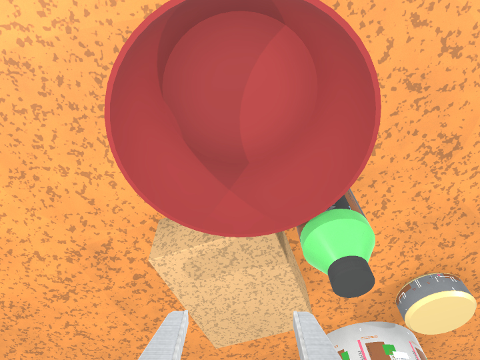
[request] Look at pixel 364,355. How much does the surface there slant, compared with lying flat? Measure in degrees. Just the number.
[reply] 89
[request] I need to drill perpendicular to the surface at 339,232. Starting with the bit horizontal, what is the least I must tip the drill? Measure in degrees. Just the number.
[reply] 33
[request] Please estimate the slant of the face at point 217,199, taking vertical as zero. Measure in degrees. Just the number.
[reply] 14
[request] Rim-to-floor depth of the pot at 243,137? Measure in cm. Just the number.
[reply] 8
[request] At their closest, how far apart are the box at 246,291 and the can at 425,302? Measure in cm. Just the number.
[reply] 12
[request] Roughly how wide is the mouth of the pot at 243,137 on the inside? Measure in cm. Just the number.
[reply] 17
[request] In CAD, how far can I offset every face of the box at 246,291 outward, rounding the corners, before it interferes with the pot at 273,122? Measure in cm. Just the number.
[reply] 1
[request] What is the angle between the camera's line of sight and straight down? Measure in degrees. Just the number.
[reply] 33
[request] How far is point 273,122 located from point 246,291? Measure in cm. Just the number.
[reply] 17
